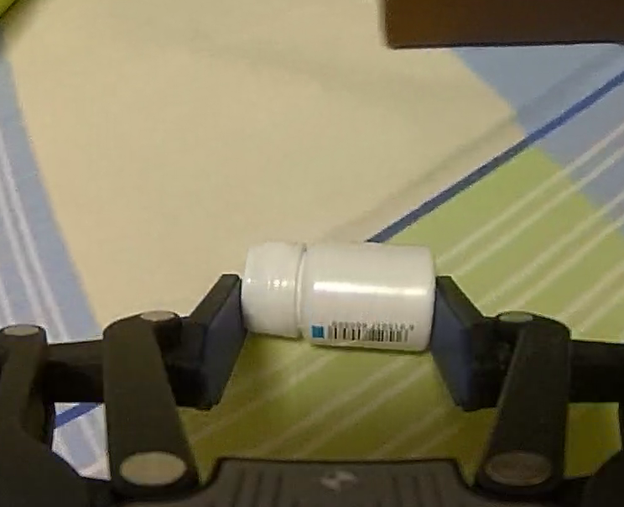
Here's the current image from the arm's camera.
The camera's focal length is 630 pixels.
Can you tell if pixel column 217, row 486 is more than 10 centimetres away from the camera? Answer in JSON.

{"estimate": false}

For pixel column 296, row 345 and pixel column 538, row 436, which is farther from the camera? Answer in JSON.

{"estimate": "pixel column 296, row 345"}

What's the length of the vector from pixel column 538, row 436 to pixel column 296, row 345 in cm? Answer in JSON.

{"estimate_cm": 10.4}

Looking at this photo, is pixel column 495, row 27 or pixel column 346, row 378 farther from where the picture was taken? Answer in JSON.

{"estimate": "pixel column 495, row 27"}

Would you say pixel column 293, row 400 lies more than 20 centimetres from where the camera is? Answer in JSON.

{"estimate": false}

What is the depth value of pixel column 273, row 369 in cm? Answer in JSON.

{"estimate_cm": 16.8}

